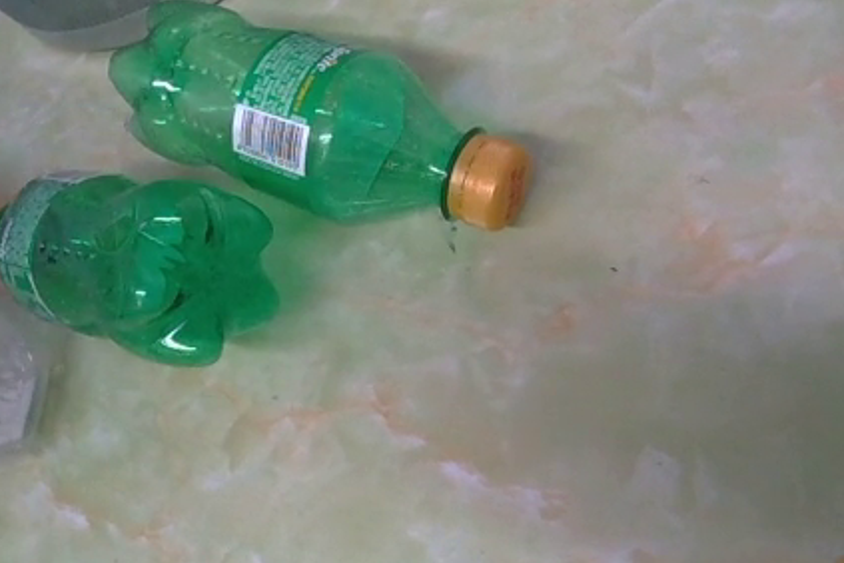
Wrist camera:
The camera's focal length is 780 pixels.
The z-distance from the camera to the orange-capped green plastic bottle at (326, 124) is 251mm.
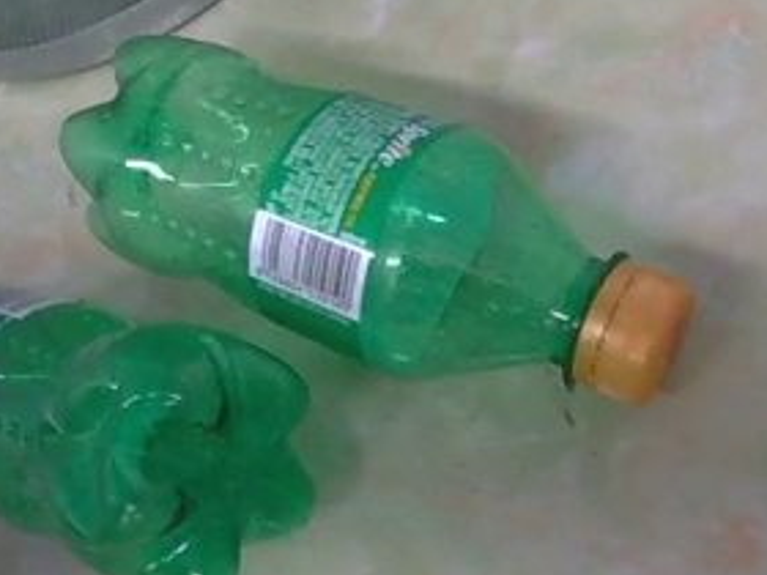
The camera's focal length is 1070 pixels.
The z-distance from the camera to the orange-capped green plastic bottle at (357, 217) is 232mm.
